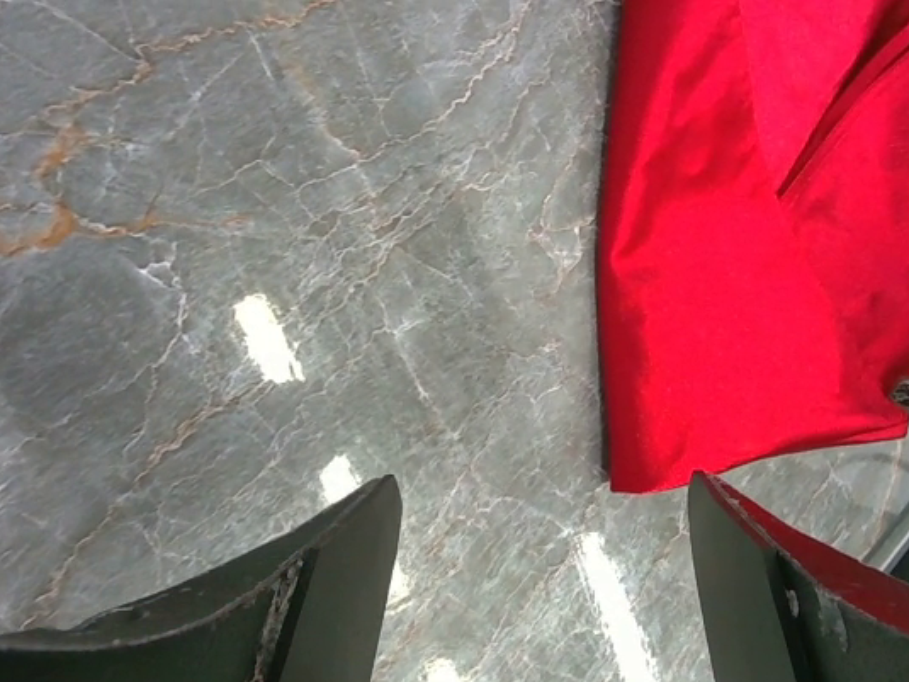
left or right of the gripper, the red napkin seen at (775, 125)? right
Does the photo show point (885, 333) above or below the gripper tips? above
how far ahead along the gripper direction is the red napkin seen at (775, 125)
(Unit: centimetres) about 19.1 cm
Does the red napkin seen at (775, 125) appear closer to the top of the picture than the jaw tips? yes
